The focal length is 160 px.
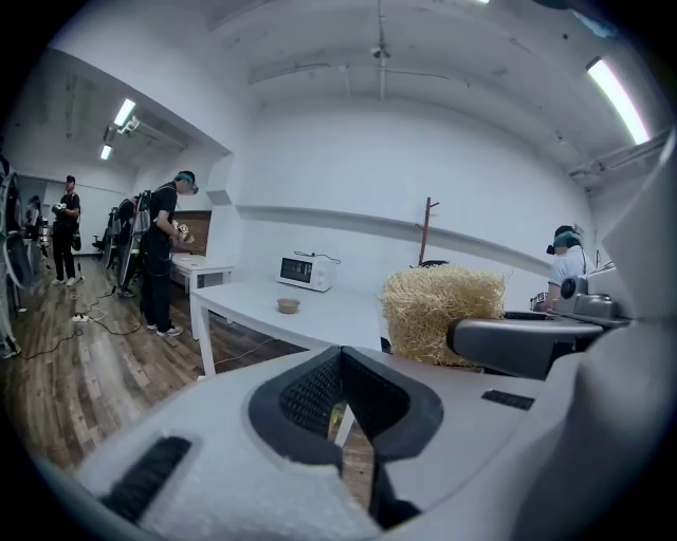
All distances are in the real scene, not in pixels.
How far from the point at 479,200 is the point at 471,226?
325mm

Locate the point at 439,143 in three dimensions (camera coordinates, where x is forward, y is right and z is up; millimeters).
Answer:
(1267, 1079, 1358)

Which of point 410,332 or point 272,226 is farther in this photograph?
point 272,226

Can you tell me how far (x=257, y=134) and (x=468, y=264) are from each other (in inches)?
117.32

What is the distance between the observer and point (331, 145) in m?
1.461

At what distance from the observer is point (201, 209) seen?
1.894 m

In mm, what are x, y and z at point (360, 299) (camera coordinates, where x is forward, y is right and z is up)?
(1195, 165, -228)

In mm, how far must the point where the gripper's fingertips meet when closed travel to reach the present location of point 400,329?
41

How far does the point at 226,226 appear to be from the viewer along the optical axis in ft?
5.566

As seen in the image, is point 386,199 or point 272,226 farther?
point 272,226

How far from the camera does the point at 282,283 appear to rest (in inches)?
49.82

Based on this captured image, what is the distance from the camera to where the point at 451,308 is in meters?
0.099

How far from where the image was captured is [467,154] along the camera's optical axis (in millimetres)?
1223

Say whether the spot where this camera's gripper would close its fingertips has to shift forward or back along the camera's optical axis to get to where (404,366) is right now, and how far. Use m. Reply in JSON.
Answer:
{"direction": "back", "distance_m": 0.032}

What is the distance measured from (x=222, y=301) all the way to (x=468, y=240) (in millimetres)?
2085

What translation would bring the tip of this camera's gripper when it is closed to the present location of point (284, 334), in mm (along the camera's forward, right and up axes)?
(463, -218, -197)

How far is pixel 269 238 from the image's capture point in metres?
1.783

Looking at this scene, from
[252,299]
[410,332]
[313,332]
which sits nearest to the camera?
[410,332]

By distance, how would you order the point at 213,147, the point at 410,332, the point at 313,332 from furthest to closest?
the point at 213,147, the point at 313,332, the point at 410,332

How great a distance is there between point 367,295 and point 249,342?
51.55 inches

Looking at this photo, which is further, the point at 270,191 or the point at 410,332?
the point at 270,191

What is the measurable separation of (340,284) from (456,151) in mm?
1934

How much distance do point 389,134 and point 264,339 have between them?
102.53 inches

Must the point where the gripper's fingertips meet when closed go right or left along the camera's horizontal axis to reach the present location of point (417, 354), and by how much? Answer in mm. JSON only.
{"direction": "right", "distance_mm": 52}

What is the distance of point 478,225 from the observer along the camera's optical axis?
4.103ft

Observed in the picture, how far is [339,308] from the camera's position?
926 mm

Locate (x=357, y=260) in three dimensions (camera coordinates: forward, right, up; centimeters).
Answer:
(160.4, 18.8, 9.5)
